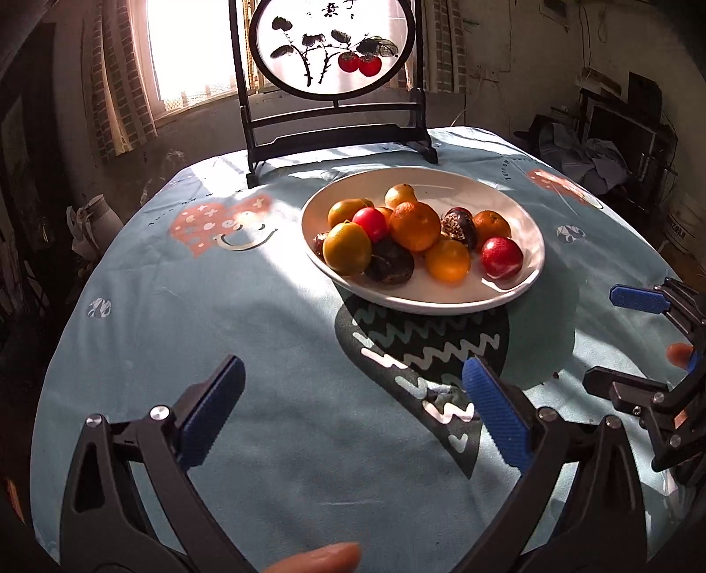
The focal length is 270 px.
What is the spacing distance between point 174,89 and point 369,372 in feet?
4.15

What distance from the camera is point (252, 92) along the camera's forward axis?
80.9 cm

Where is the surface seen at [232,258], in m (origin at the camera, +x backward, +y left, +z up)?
(-0.280, 0.134, 0.024)

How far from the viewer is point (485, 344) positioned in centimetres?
19.0

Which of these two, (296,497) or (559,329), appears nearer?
(296,497)

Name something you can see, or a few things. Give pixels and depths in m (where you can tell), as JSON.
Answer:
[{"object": "shiny red plum-looking fruit", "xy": [501, 257], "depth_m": 0.204}, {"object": "yellow-orange citrus", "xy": [346, 248], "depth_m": 0.195}, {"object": "big orange", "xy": [414, 225], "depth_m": 0.215}, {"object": "round painted screen", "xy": [333, 46]}, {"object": "white plate", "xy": [527, 247], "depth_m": 0.240}, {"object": "small red fruit", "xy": [370, 222], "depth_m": 0.228}]

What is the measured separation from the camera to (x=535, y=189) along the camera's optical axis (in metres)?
0.36

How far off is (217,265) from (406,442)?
25.1 centimetres

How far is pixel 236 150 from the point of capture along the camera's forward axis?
96.5 cm

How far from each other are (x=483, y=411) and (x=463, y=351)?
0.11 m

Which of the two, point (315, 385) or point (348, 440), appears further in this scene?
point (315, 385)

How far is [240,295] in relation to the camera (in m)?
0.24

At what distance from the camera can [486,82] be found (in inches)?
36.27

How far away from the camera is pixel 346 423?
0.506 feet

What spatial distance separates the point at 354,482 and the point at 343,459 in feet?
0.06

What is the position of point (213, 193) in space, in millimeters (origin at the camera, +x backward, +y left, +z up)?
(-420, 249, 155)

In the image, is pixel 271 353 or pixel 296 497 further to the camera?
pixel 271 353

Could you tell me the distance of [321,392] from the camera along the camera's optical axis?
0.559 ft
